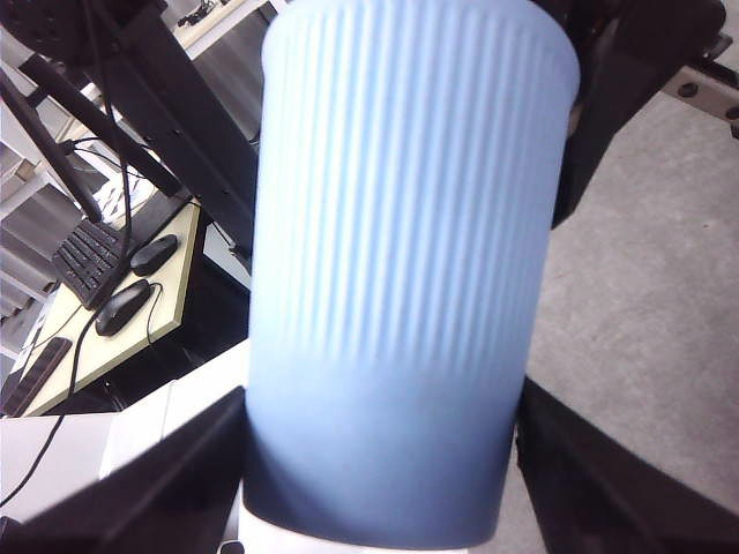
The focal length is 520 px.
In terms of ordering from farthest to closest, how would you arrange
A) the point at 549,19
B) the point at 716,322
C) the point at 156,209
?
the point at 156,209, the point at 716,322, the point at 549,19

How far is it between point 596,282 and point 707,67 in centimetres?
20.7

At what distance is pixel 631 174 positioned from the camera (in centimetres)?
46.7

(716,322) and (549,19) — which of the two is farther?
(716,322)

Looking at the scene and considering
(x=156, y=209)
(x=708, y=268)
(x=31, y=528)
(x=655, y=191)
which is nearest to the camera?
(x=31, y=528)

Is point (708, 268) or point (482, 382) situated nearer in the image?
point (482, 382)

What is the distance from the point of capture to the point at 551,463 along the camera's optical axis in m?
0.100

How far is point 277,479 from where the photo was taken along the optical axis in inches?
3.84

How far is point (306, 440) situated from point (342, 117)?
57 mm

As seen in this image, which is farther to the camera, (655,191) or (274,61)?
(655,191)

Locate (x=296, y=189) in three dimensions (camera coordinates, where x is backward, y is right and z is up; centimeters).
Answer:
(-9.2, -1.5, 1.5)

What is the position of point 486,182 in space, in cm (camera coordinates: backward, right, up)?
(-8.9, 1.8, 1.6)

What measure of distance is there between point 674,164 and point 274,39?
0.447 m

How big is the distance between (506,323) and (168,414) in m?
0.619

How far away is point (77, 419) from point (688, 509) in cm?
75.1

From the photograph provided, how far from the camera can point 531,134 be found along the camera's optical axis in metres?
0.092

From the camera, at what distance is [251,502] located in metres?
0.105

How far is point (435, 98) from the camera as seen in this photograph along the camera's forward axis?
8.5cm

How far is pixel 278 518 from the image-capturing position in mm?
98

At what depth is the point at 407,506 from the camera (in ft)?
0.301

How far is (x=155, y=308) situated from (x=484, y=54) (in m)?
0.818

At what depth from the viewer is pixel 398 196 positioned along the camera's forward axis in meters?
0.087

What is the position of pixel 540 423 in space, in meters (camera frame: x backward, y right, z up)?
(-0.104, 0.032, -0.029)
